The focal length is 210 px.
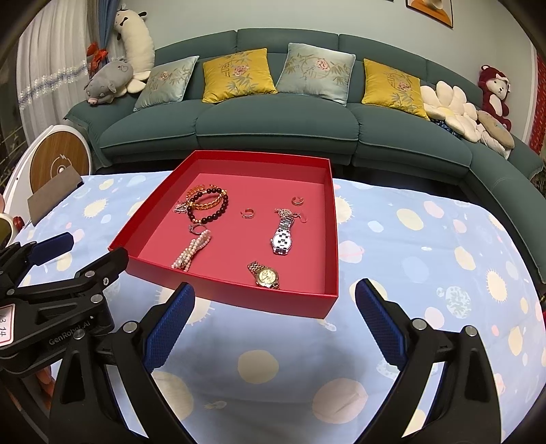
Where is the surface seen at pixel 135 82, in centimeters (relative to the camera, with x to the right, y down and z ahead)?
(-98.6, -99.5, 101.4)

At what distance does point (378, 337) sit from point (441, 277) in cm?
21.9

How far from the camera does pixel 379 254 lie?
23.8 centimetres

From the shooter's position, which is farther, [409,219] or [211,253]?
[409,219]

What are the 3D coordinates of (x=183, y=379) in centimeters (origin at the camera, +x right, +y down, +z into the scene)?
(-8.0, 13.9, 13.4)

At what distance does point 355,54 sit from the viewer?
0.987 meters

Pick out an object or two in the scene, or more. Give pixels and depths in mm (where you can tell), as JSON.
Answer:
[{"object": "gold watch", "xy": [264, 276], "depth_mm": 204}, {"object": "shallow red box", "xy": [218, 290], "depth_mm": 175}, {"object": "pearl bracelet", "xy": [191, 253]}, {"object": "silver watch", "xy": [282, 236], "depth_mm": 247}, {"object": "dark bead bracelet", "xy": [224, 204]}]

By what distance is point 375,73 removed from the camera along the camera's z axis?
0.914 meters

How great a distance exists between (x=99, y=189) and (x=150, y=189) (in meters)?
0.172

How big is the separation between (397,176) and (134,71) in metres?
1.996

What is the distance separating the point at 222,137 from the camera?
32.29 inches

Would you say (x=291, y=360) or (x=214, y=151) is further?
(x=214, y=151)

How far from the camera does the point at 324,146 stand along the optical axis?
80.3cm

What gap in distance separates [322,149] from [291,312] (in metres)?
0.766

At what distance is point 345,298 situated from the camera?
19.8cm

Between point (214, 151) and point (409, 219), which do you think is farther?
point (214, 151)

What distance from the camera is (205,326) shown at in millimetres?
176

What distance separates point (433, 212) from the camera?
0.300 meters
